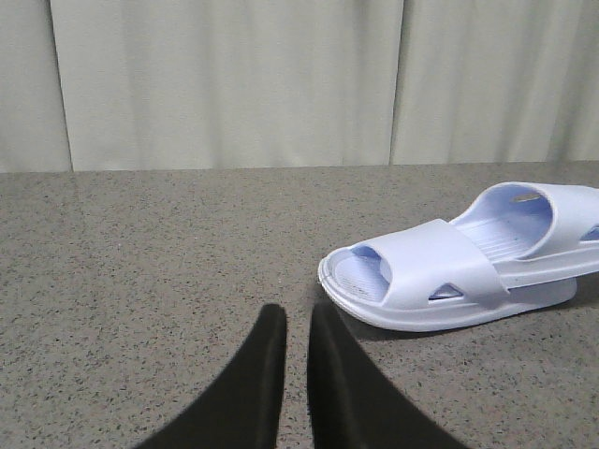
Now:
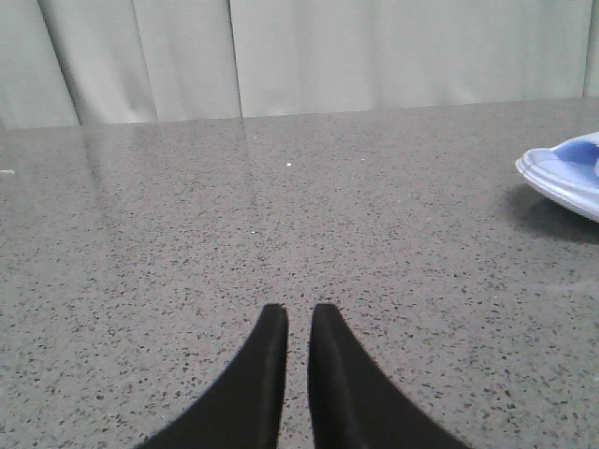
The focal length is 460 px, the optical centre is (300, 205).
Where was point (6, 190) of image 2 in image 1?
out of view
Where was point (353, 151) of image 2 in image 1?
[187, 226]
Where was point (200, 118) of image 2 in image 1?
[22, 172]
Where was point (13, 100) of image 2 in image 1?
out of view
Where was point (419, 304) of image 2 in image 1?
hidden
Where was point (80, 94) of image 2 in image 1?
out of view
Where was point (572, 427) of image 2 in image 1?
out of view
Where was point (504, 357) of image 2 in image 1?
out of view
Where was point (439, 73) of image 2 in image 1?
[272, 139]
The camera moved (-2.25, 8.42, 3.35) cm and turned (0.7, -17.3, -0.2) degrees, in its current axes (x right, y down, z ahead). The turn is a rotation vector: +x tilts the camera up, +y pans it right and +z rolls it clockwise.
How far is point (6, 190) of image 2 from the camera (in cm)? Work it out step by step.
Same point in image 1: out of view, so can't triangulate
Depth ≈ 45.2 cm
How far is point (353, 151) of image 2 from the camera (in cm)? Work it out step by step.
Same point in image 1: (187, 226)
Lens distortion: small
Without the rotation = (187, 226) rotated by (-0.7, 17.3, 0.2) degrees = (328, 231)
Parallax in y = 231 - 151 = 80 px
Pixels from centre = 231 - 205 = 26 px
Depth = (focal length * move down - pixels from centre * move ahead) / parallax = (460 * 8.42 - 26 * 3.35) / 80 = (3873.2 - 87.1) / 80 = 3786.1 / 80 = 47.3 cm
